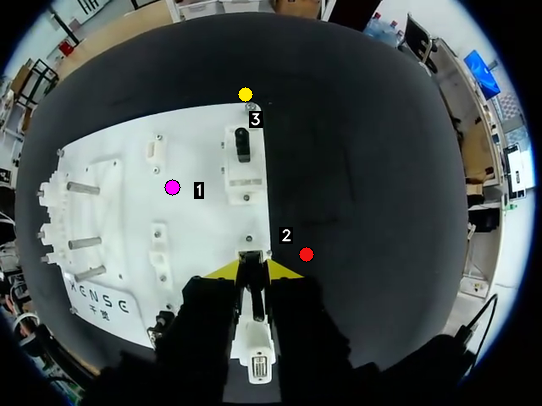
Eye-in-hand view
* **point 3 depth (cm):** 15.7
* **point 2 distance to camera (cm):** 14.9
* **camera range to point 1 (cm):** 13.8
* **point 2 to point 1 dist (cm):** 12.9
